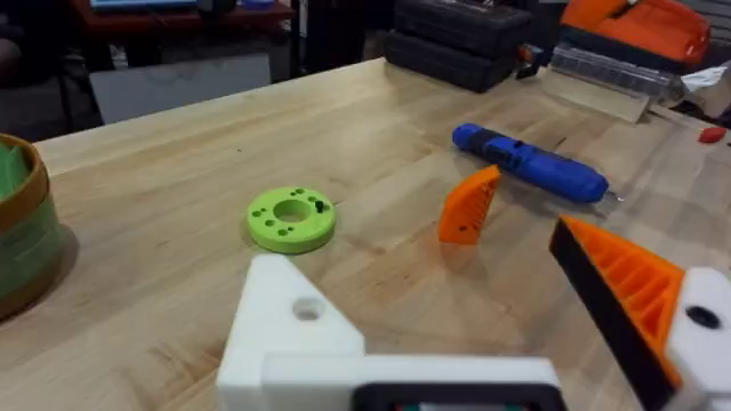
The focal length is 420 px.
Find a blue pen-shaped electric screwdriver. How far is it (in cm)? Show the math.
Position in the image: (560, 175)
Endpoints: (452, 134), (605, 193)
Size in the image = √((605 - 452)² + (193 - 134)²) = 164 px
Actual size ≈ 20.4 cm
Depth = focal length · actual size / size in the image = 420 · 20.4 / 164 = 52.2 cm
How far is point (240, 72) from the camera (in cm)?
157.2
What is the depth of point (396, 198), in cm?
49.1
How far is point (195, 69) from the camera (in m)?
1.496
